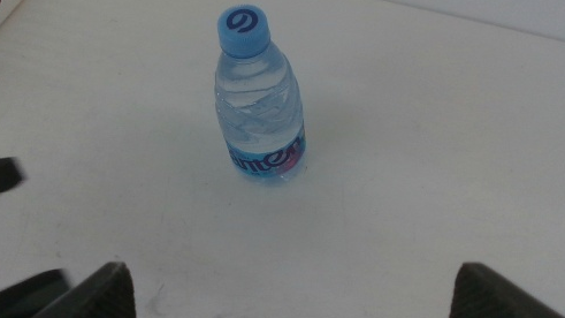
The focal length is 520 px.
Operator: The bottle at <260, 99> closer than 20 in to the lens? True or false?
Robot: True
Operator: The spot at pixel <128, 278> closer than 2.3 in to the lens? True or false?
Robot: False
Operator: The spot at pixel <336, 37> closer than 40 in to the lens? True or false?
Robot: True
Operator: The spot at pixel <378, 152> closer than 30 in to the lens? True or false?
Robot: True
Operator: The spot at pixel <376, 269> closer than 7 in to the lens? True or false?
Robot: False
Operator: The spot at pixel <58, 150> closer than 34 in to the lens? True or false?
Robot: True
